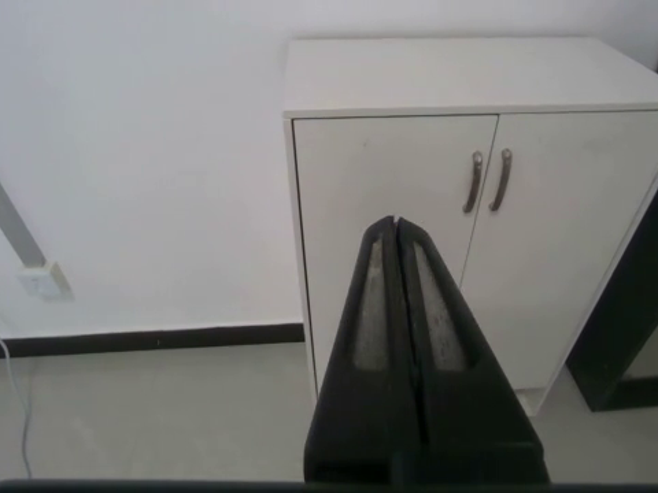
- Give an estimate of the distance between the spot at pixel [189, 197] and the spot at pixel [317, 369]. Answer in meters.
= 0.376
- Range to the spot at pixel [252, 192], in meters?
= 0.817
- How far away from the viewer does the spot at pixel [196, 158] sit, in meters?
= 0.771
